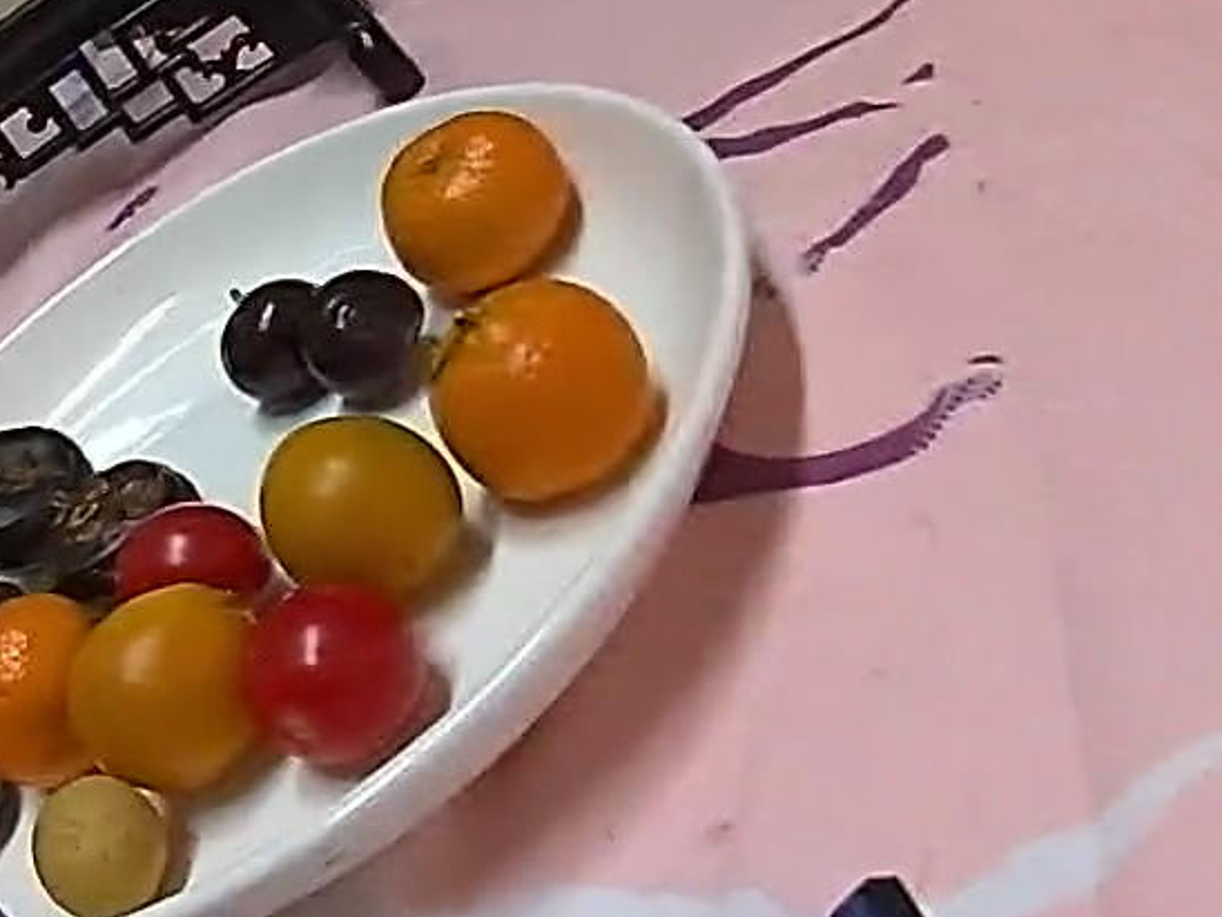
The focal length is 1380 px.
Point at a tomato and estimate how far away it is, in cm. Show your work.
Location: (333, 670)
Endpoints: (260, 727), (409, 625)
Size in pixels = √((409 − 260)² + (727 − 625)²) = 181 px
Physical size ≈ 3.0 cm
Depth = focal length × physical size / size in pixels = 1380 × 3.0 / 181 = 22.9 cm
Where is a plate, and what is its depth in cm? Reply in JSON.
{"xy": [110, 358], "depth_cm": 38.7}
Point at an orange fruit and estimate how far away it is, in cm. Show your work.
Location: (469, 206)
Endpoints: (390, 244), (559, 159)
Size in pixels = √((559 − 390)² + (244 − 159)²) = 189 px
Physical size ≈ 4.4 cm
Depth = focal length × physical size / size in pixels = 1380 × 4.4 / 189 = 32.1 cm
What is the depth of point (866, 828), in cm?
18.4
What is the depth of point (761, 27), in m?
0.36
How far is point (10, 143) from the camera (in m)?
0.53
